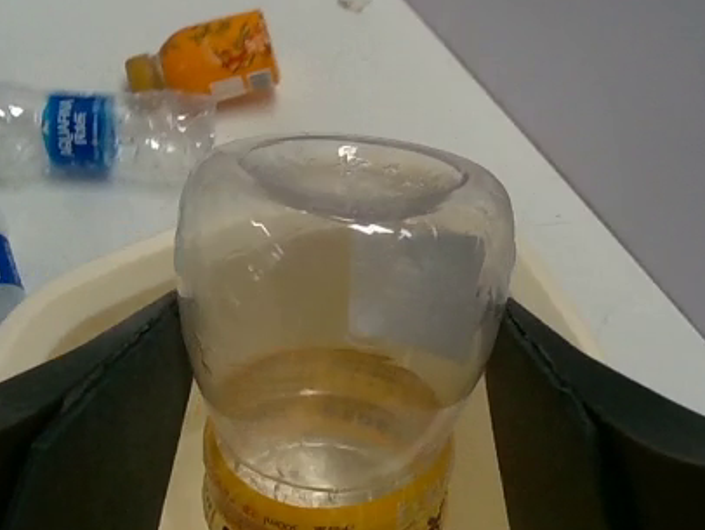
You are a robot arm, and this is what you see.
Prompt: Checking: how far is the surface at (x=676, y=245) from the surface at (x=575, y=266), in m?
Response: ~0.08 m

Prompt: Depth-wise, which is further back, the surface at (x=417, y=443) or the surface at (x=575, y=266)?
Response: The surface at (x=575, y=266)

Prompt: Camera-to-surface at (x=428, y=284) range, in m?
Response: ~0.12 m

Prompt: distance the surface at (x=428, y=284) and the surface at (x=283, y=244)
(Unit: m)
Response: ~0.03 m

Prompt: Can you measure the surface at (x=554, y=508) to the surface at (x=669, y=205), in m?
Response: ~0.50 m

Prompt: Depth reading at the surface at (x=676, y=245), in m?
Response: ~0.55 m

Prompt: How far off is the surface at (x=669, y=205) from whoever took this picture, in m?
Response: ~0.53 m

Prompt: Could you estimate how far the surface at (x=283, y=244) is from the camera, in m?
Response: ~0.12 m

